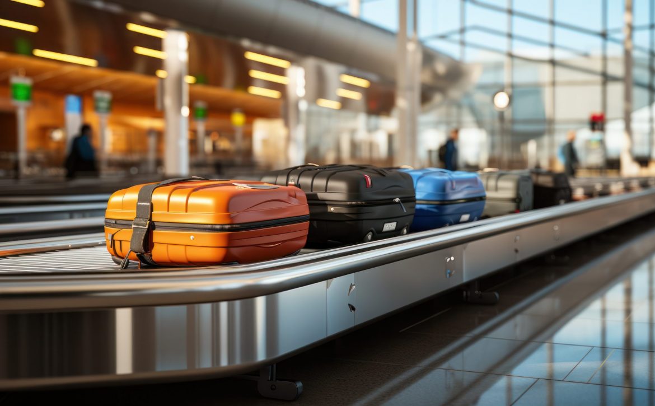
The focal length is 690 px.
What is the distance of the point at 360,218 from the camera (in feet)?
11.3

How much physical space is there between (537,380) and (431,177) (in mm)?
1700

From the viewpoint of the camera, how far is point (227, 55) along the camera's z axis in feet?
46.3

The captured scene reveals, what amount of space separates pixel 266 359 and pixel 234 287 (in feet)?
1.01

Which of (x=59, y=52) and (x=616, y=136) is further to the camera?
(x=616, y=136)

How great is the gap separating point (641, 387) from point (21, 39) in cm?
1180

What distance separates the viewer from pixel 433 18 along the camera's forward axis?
1109 inches

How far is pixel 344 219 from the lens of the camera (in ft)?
11.3

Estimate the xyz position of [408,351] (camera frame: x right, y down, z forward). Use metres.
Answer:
(0.41, 0.74, 3.46)

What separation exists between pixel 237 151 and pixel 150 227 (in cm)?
3028

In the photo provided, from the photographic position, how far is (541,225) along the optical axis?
566 centimetres

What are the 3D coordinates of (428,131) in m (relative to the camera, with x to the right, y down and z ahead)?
(4.46, -3.16, 30.56)

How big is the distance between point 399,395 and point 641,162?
27.4 m

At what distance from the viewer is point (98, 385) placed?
2.32 metres

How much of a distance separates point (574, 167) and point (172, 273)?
1373 centimetres

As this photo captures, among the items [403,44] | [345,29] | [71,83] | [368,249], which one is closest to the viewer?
[368,249]

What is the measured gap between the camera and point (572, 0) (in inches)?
1121

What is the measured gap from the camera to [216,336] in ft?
7.95

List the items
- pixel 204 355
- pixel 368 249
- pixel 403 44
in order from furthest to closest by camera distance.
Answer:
pixel 403 44 → pixel 368 249 → pixel 204 355

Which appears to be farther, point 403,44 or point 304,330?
point 403,44

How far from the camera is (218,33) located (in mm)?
12109

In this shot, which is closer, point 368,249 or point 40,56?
point 368,249

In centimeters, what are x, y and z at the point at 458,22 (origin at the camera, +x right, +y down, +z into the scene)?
(533, -732, 2811)
